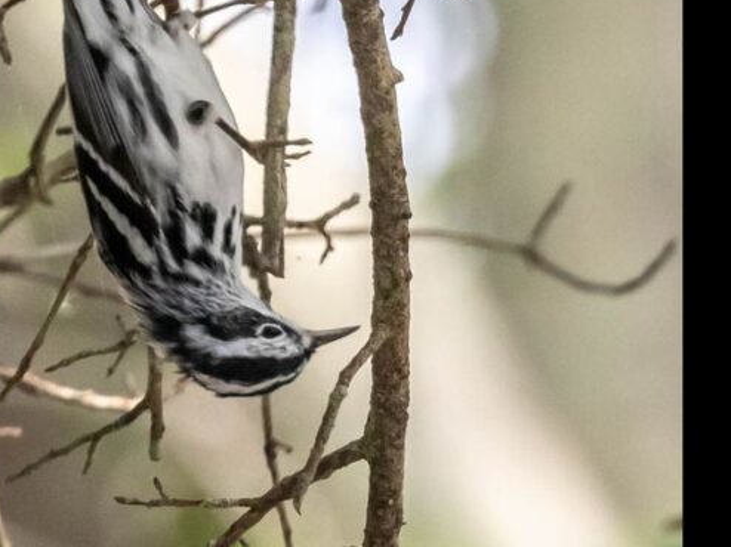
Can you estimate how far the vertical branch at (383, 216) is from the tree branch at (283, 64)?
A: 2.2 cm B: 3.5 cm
B

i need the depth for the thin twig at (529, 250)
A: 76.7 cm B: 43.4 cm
B

